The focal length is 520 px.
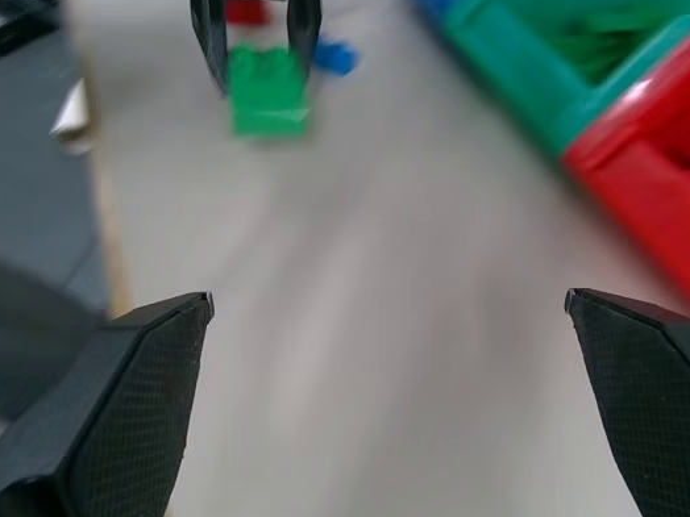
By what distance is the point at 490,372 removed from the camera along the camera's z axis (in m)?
0.17

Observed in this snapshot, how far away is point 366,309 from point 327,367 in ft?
0.09

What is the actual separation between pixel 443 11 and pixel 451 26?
0.01 metres

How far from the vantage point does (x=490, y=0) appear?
27.2 centimetres

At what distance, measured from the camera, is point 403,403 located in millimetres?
169

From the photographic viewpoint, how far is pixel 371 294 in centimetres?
20.0

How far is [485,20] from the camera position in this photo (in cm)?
25.7

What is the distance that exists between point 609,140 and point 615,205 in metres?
0.03

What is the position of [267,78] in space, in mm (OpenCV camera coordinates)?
(-37, -87, 253)

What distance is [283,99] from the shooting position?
0.824ft

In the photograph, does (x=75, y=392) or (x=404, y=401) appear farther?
(x=404, y=401)

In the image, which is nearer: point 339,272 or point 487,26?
point 339,272

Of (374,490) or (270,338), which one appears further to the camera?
(270,338)

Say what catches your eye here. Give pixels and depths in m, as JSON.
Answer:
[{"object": "small blue block", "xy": [336, 57], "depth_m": 0.294}]

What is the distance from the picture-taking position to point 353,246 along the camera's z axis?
21.6cm

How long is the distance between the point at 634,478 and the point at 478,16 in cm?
24.2

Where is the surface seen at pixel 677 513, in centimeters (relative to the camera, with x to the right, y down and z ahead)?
(4.5, 3.4, 6.7)

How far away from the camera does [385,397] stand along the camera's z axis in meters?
0.17
